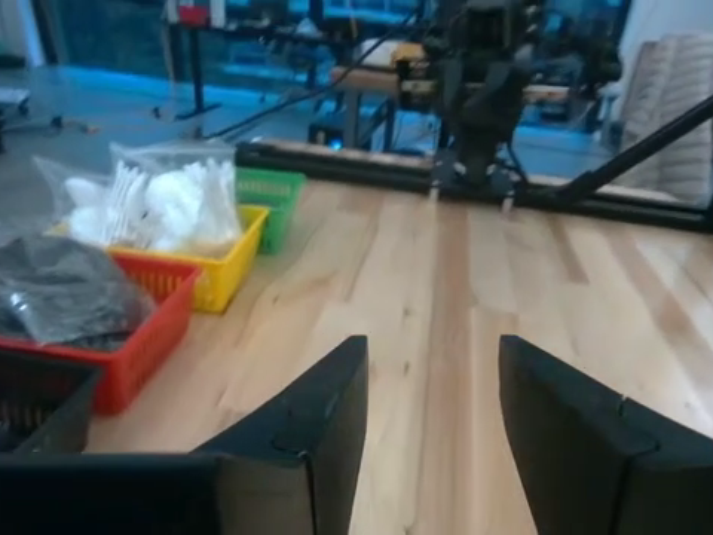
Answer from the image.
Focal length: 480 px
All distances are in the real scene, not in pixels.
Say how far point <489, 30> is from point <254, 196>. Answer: 31.3 cm
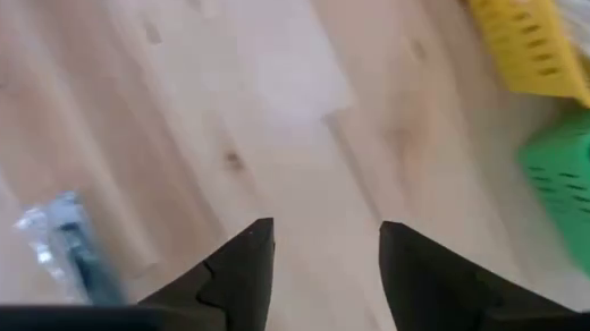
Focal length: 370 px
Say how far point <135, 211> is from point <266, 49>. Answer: 10.6 cm
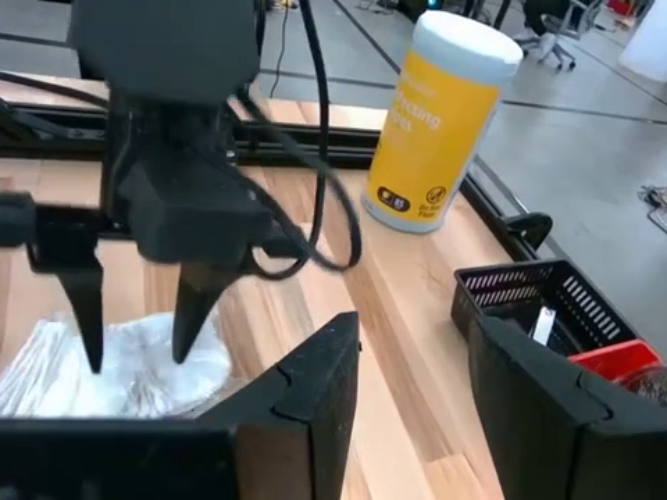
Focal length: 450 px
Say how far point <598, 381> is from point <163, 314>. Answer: 32.7 cm
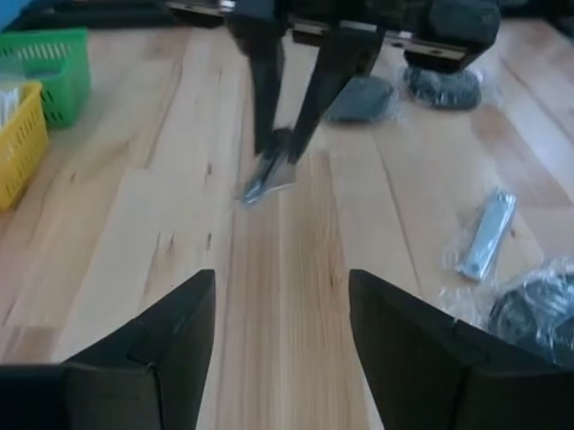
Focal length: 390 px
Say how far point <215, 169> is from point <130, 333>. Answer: 27.3 cm
